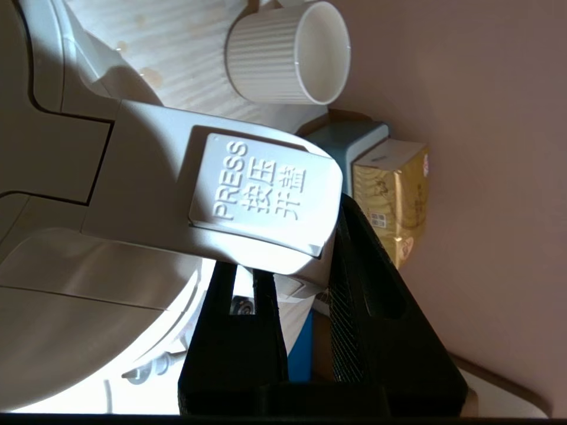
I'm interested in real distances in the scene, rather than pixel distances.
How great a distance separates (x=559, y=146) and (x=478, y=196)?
12.0cm

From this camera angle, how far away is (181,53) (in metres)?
0.356

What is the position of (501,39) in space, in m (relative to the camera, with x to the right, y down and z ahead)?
(0.220, -0.175, 0.390)

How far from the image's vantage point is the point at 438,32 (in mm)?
420

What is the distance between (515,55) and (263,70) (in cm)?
25.7

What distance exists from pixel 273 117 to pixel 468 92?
0.229 m

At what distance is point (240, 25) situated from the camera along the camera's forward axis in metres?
0.388

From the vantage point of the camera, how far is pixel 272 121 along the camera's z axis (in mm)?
477

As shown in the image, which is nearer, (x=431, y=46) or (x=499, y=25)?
(x=499, y=25)

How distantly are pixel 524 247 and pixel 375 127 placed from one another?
26.8 cm

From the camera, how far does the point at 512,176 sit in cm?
47.8

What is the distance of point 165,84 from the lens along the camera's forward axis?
349mm

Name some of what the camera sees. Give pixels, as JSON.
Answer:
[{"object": "tilted large white plastic kettle", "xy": [8, 177]}]

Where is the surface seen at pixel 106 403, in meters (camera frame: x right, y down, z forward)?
(-0.172, 0.185, 0.357)

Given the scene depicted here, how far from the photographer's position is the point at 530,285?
0.572 metres

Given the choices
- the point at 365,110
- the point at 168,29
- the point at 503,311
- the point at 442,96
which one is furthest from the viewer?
the point at 503,311

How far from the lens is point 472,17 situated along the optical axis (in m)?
0.392

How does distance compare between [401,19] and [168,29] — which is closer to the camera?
[168,29]
